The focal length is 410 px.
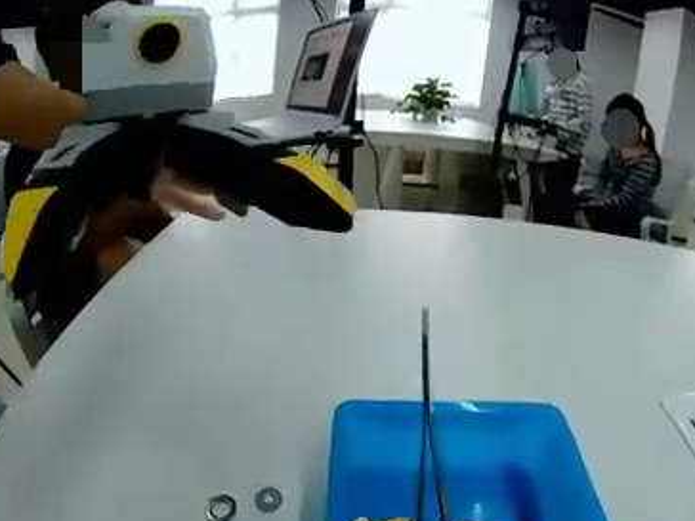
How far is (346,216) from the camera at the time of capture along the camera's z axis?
164 millimetres

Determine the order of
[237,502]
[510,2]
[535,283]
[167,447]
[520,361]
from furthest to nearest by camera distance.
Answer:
[510,2]
[535,283]
[520,361]
[167,447]
[237,502]

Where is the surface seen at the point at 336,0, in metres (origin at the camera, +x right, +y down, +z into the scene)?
(-0.272, -2.745, 3.619)

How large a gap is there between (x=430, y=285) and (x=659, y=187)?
191.0 centimetres

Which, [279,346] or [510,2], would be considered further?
[510,2]

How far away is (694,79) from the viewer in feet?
8.042

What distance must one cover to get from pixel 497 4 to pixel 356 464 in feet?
14.924

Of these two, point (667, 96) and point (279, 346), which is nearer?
point (279, 346)

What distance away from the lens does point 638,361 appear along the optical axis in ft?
0.970

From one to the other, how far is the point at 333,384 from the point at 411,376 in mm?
59

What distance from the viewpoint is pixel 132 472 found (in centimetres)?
20.5

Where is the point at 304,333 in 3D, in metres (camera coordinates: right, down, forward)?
(-0.038, 0.061, 0.343)

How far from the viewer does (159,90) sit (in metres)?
0.184

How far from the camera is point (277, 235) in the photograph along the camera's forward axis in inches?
22.02

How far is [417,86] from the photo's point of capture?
111.90 inches

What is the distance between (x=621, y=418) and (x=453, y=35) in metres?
4.280

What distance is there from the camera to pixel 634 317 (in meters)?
0.369

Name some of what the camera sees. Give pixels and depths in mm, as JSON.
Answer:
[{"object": "container", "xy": [367, 468], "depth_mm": 200}]
